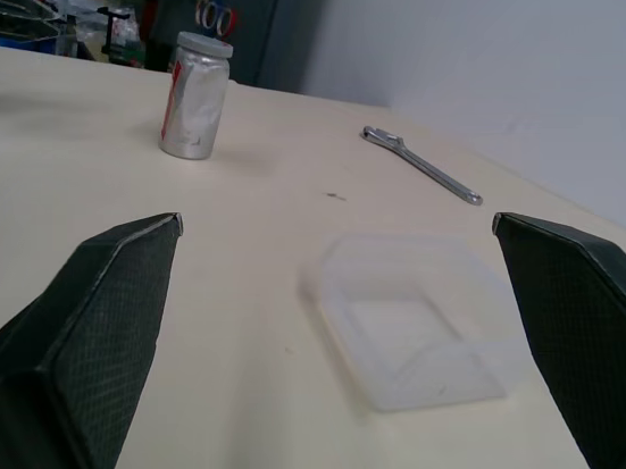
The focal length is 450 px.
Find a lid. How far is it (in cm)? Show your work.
Pixel: (206, 45)
Opposite edges: (177, 37), (232, 53)
Apparent size = √((232 - 177)² + (53 - 37)²) = 57 px
Real size ≈ 4.9 cm
Distance = focal length · real size / apparent size = 450 · 4.9 / 57 = 38.7 cm
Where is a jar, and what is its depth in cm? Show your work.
Pixel: (201, 72)
Opposite edges: (185, 158), (207, 37)
Apparent size = √((207 - 185)² + (158 - 37)²) = 123 px
Real size ≈ 11.2 cm
Distance = focal length · real size / apparent size = 450 · 11.2 / 123 = 41.0 cm
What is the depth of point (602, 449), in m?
0.066
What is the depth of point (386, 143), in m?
0.657
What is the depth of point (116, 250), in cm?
7.0
